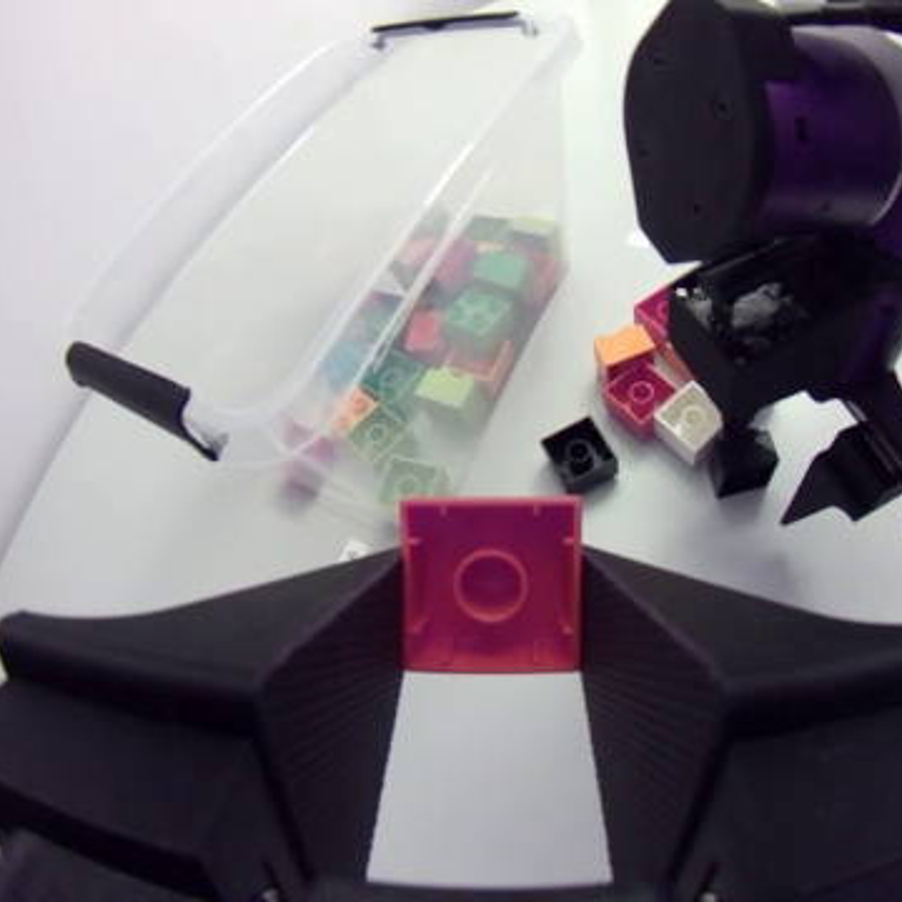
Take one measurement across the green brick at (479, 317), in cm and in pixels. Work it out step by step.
True size ≈ 3.1 cm
Edge pixels: (468, 349), (489, 293)
Size in pixels = √((489 − 468)² + (349 − 293)²) = 60 px
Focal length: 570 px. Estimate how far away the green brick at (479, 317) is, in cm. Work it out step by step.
Depth = focal length × true size ÷ size in pixels = 570 × 3.1 ÷ 60 = 29.4 cm
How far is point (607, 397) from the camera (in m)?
0.313
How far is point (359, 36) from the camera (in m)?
0.317
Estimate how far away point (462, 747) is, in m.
0.253
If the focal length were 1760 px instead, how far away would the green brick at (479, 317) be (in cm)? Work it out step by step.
Depth = focal length × true size ÷ size in pixels = 1760 × 3.1 ÷ 60 = 90.9 cm
